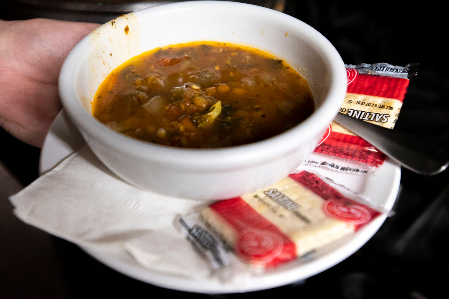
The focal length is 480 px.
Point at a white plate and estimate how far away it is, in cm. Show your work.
Position in the image: (274, 278)
Edge pixels: (39, 170), (368, 237)
Apparent span = √((368 - 39)² + (237 - 170)²) = 336 px
True span ≈ 14.7 cm
Distance from the camera = focal length × true span / apparent span = 480 × 14.7 / 336 = 21.0 cm
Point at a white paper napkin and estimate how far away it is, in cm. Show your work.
Position in the image: (111, 216)
Edge pixels: (31, 183), (209, 267)
Apparent span = √((209 - 31)² + (267 - 183)²) = 197 px
True span ≈ 9.0 cm
Distance from the camera = focal length × true span / apparent span = 480 × 9.0 / 197 = 21.9 cm
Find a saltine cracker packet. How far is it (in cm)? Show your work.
Position in the image: (276, 221)
Edge pixels: (187, 239), (379, 207)
Apparent span = √((379 - 187)² + (239 - 207)²) = 195 px
True span ≈ 8.9 cm
Distance from the camera = focal length × true span / apparent span = 480 × 8.9 / 195 = 21.9 cm
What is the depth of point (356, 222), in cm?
21.7
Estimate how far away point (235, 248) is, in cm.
20.5
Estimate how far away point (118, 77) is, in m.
0.294
